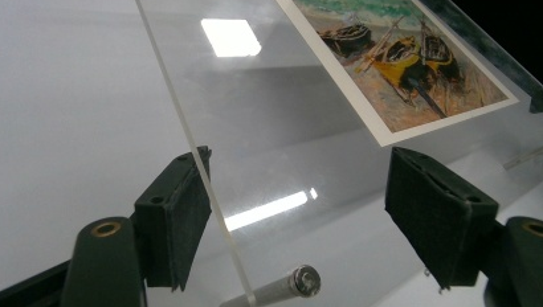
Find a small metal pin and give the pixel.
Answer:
(298, 283)

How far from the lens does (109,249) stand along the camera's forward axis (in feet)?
0.194

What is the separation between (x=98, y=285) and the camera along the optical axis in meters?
0.051

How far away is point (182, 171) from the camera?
0.087 metres

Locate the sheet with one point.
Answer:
(265, 126)

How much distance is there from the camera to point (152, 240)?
6.9 centimetres

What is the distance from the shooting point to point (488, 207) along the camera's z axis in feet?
0.226

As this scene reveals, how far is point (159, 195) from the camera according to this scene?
73mm

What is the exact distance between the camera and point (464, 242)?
0.233ft

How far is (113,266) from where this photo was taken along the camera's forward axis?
55 mm
